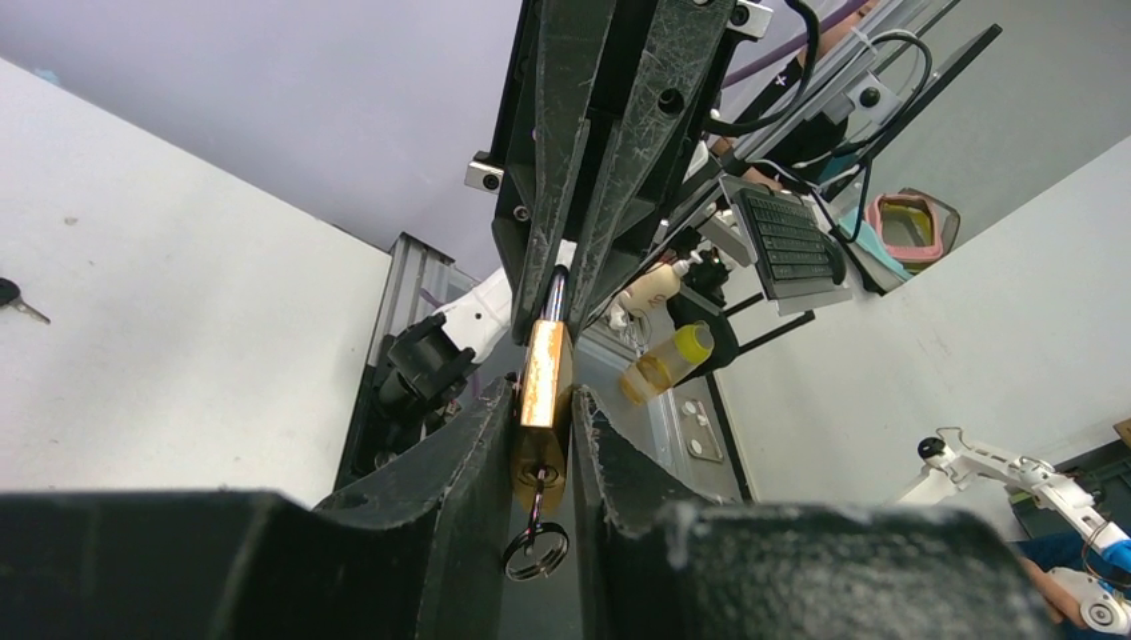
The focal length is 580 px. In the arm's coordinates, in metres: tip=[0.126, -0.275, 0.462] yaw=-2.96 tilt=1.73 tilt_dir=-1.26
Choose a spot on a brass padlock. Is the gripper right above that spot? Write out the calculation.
Brass padlock: pixel (540, 387)
Where the gripper would land: below the image
Error right in the image ~ -0.010 m
Error up in the image ~ -0.016 m, ignoring height (the point only appears above the landing spot because of the viewpoint)
Image right, in the arm's axes = (cos(yaw), sin(yaw)) = (cos(-2.96), sin(-2.96)) = (-0.984, -0.181)
Image up, in the arm's axes = (-sin(yaw), cos(yaw)) = (0.181, -0.984)
Move = error right * image right + error up * image up = -0.010 * (-0.984, -0.181) + (-0.016) * (0.181, -0.984) = (0.007, 0.018) m
Goal = tip + move = (0.126, -0.275) + (0.007, 0.018) = (0.133, -0.257) m
Distance to move = sqrt(0.007**2 + 0.018**2) = 0.019 m
Lined up (within 0.02 m)? 0.019 < 0.02, so yes
